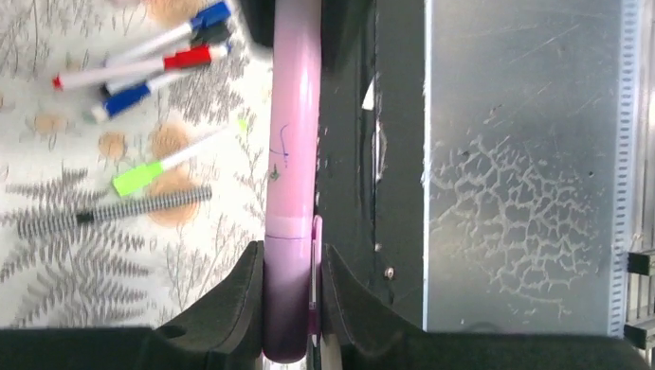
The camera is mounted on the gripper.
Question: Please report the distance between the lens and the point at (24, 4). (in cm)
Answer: 25.4 centimeters.

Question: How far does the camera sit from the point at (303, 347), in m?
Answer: 0.117 meters.

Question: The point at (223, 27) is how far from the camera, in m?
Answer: 0.306 meters.

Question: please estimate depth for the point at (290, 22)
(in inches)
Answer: 4.7 inches.

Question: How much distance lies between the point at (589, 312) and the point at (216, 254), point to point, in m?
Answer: 0.521 meters.

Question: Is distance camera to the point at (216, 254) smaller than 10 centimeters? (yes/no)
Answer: No.

